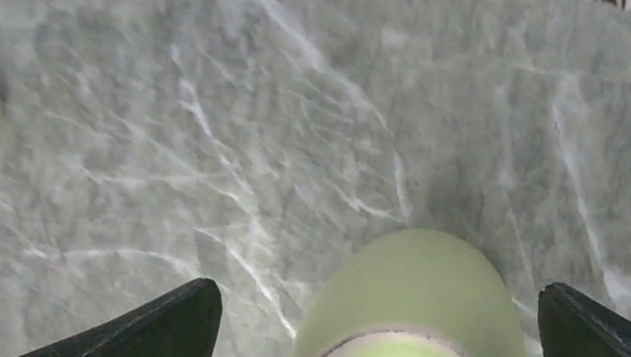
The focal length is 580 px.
How far does the surface at (15, 197) lie from the point of view of this shot in metres? Digits only.

0.284

Which is farther out, the surface at (595, 102) or the surface at (73, 83)?

surface at (73, 83)

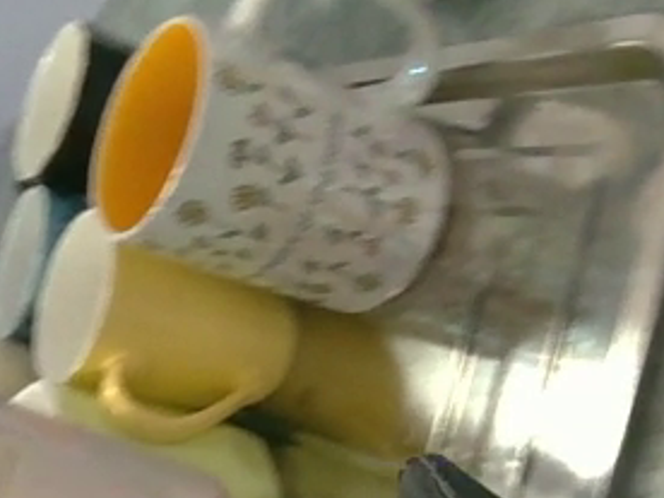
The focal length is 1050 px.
How far does the surface at (220, 145) lie from the point of view of this shot in metres? Digits only.

0.364

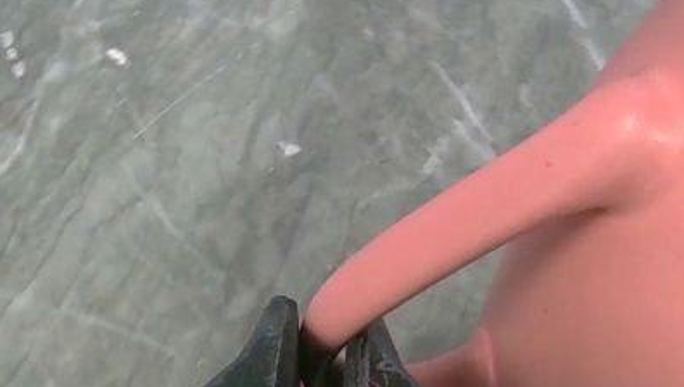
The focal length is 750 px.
How far does the surface at (251, 90) lie from the point of view of this shot in metres? Digits only.

0.230

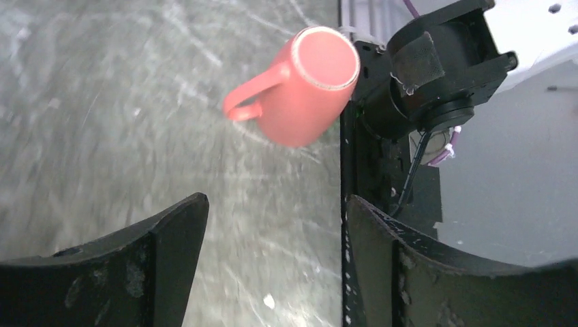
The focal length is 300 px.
How far does the surface at (39, 238) lie from the point of view of this shot in metres? Digits only.

0.233

